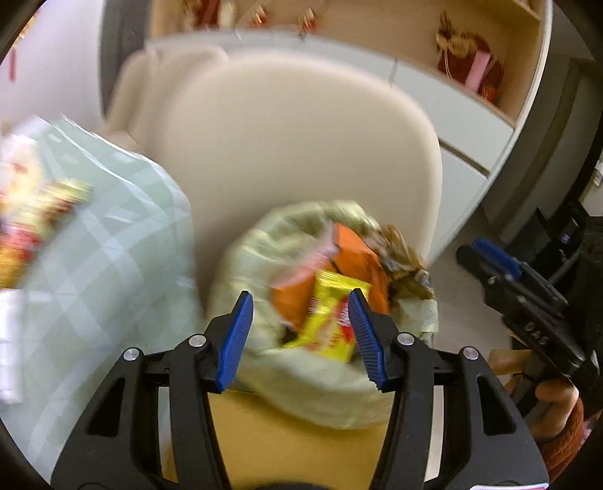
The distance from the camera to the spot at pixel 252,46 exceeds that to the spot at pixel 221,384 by 51.9 cm.
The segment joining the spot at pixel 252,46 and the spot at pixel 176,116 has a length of 65.7 cm.
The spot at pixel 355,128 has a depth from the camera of 23.9 cm.
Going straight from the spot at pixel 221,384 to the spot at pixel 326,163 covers 24.3 cm.
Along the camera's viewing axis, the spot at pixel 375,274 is 22.9 cm out.
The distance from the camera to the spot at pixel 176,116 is 19.9 cm.
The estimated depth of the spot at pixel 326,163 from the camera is 25.4 cm.
